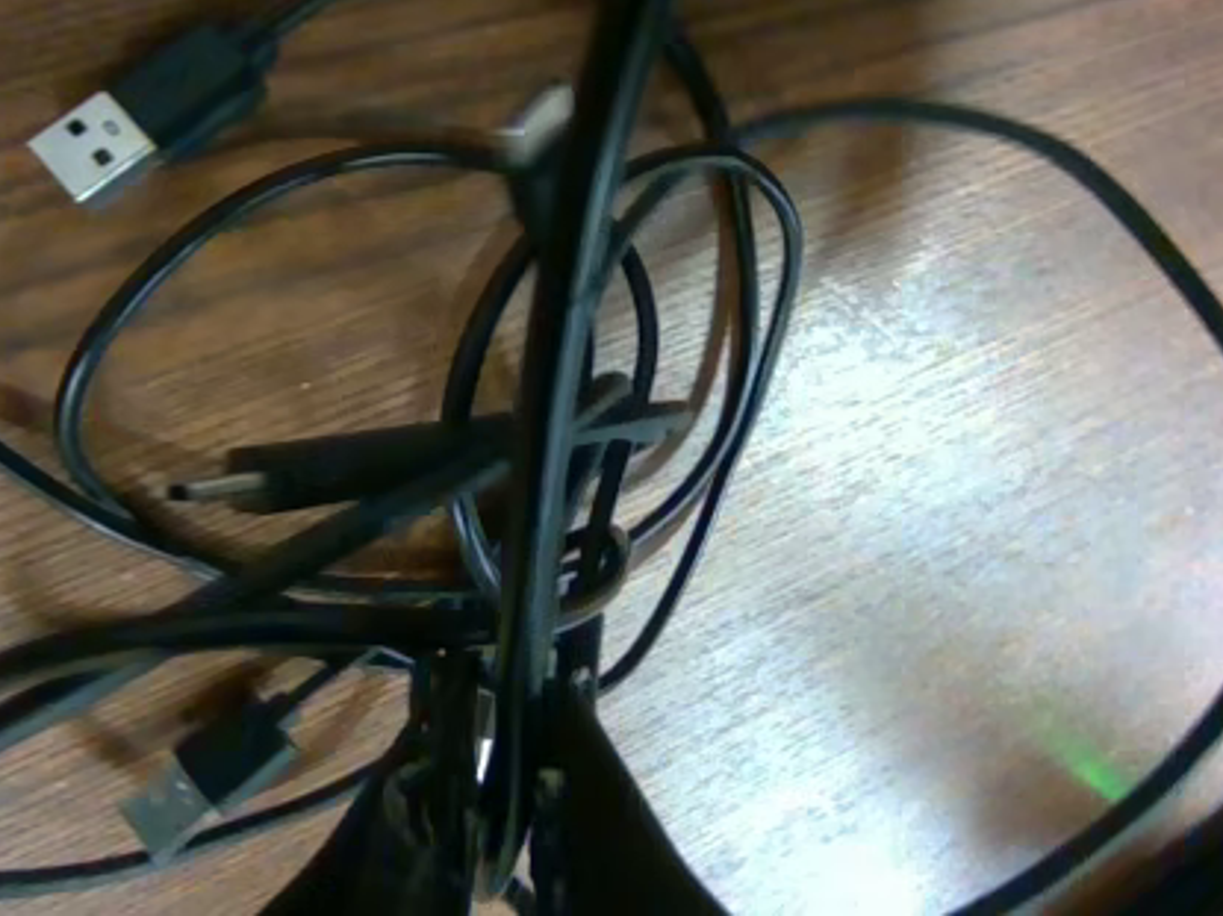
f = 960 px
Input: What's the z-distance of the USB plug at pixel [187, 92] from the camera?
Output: 5.0 in.
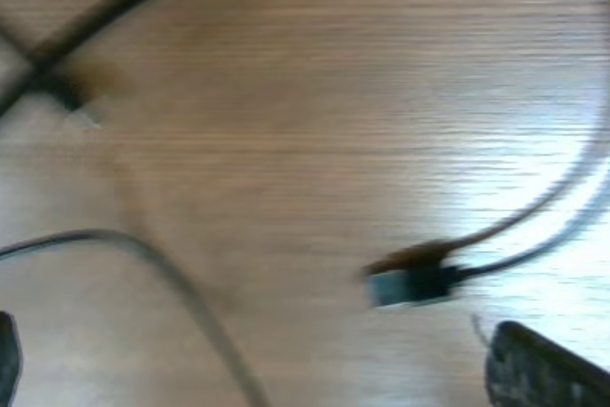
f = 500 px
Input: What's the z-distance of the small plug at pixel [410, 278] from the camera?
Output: 7.2 in.
